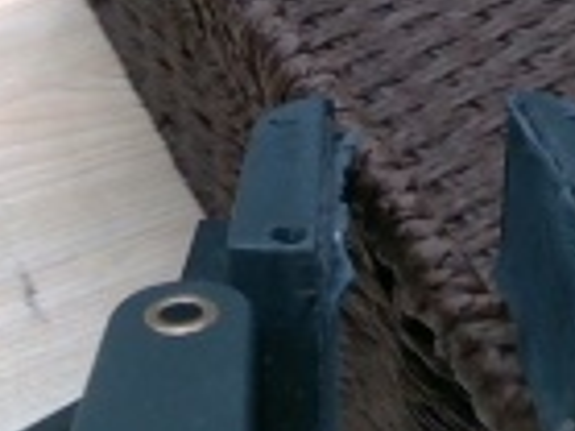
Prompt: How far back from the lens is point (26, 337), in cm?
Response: 22.9

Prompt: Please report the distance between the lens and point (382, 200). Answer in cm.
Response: 9.8

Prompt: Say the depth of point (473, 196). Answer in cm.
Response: 23.6

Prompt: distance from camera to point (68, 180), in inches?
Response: 10.0

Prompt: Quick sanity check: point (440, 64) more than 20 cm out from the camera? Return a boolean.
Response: True

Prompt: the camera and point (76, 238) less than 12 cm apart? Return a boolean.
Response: False

